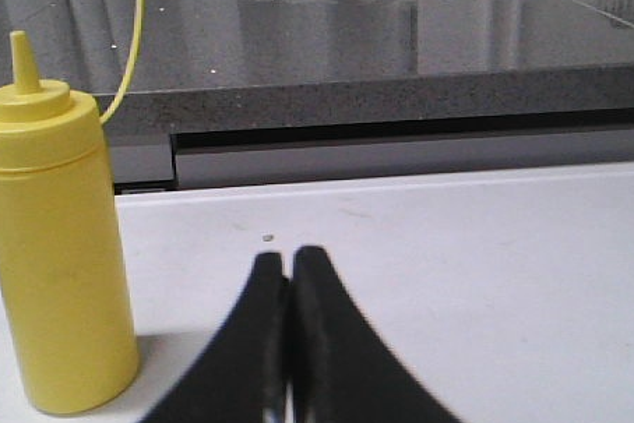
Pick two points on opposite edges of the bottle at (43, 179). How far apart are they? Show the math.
Actual span: about 20.0 cm
Edge pixels: (17, 31), (84, 409)
Span in the image = sqrt((84 - 17)^2 + (409 - 31)^2) = 384 px
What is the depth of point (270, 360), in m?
0.080
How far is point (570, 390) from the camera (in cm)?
36.4
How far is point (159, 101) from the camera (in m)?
0.577
